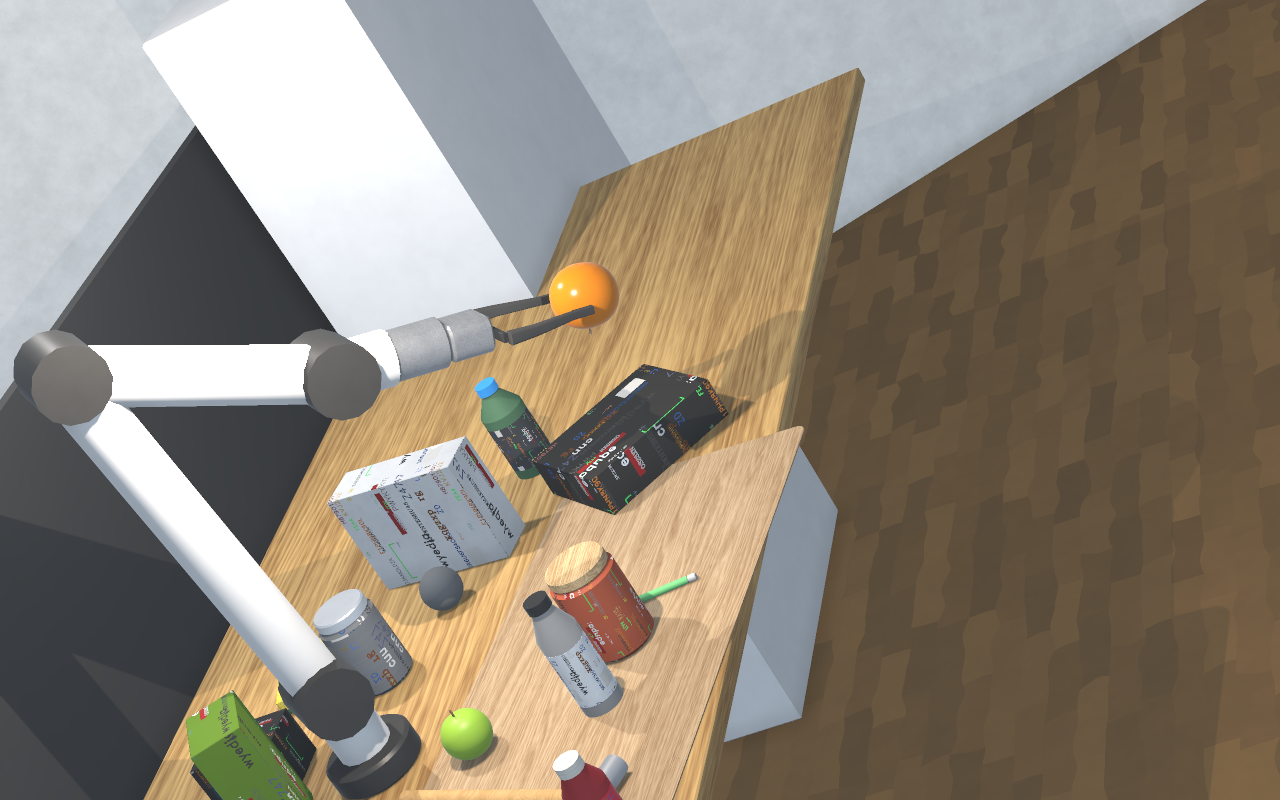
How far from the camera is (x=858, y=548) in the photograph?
15.023 feet

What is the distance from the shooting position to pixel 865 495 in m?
4.725

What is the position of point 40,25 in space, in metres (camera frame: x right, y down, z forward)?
(-1.290, -0.806, 5.237)

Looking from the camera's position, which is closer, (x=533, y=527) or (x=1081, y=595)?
(x=533, y=527)

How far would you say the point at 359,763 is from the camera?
284.2 centimetres

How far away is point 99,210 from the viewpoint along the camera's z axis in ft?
17.734

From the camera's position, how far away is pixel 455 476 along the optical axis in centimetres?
310.4

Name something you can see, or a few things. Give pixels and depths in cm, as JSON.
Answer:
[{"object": "pen", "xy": [668, 587], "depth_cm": 286.5}, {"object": "bottle", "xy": [511, 427], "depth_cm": 328.0}]

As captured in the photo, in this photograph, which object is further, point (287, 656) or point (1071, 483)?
point (1071, 483)

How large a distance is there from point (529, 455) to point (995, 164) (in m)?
2.617

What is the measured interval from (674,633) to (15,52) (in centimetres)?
300.0

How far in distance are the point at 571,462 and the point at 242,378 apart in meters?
0.594

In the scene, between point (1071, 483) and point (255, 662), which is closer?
point (255, 662)

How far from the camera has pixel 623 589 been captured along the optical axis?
2.777 metres

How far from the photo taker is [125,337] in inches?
135.45

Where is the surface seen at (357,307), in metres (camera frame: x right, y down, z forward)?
(-0.453, -0.148, 3.904)

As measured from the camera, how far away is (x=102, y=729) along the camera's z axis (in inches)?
122.23

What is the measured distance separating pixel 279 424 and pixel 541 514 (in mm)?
669
